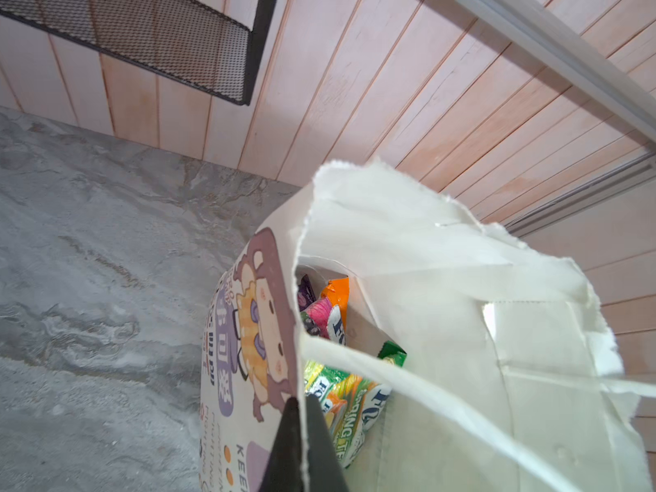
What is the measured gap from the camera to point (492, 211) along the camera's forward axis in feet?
2.323

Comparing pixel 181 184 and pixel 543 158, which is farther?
pixel 543 158

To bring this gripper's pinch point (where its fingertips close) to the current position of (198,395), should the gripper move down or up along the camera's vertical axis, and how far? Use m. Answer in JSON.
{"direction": "down", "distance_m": 0.134}

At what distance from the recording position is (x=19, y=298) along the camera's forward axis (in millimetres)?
295

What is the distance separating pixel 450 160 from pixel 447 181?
0.060 m

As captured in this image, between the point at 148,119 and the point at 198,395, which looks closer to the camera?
the point at 198,395

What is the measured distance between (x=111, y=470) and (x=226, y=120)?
45.1cm

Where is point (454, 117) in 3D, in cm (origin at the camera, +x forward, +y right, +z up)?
(46.9, 20.1, 19.4)

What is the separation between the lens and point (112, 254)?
35.9 centimetres

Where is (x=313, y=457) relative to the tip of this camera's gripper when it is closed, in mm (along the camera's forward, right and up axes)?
(-29, 5, 5)

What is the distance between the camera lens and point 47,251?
326 millimetres

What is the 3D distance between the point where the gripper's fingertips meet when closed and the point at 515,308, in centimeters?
15.3

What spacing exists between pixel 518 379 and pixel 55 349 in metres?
0.455

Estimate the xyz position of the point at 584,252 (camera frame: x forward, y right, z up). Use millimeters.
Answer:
(637, 538, -14)

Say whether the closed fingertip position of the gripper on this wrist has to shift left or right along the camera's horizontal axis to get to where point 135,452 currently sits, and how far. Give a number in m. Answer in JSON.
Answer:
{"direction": "left", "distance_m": 0.214}

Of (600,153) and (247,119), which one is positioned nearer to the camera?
(247,119)

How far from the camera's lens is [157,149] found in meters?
0.451

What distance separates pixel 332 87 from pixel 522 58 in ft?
0.836

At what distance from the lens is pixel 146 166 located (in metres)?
0.431

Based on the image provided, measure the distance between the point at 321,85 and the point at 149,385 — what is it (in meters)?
0.441

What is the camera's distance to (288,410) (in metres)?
0.080

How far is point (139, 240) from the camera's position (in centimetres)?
38.3

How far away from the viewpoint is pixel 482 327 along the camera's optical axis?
19.5 centimetres

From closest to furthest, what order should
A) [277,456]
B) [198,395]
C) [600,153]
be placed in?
[277,456] < [198,395] < [600,153]

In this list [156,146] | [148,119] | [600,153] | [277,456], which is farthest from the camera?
[600,153]

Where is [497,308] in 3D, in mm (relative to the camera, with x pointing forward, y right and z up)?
(188, 108, -38)

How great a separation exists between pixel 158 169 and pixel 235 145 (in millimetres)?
134
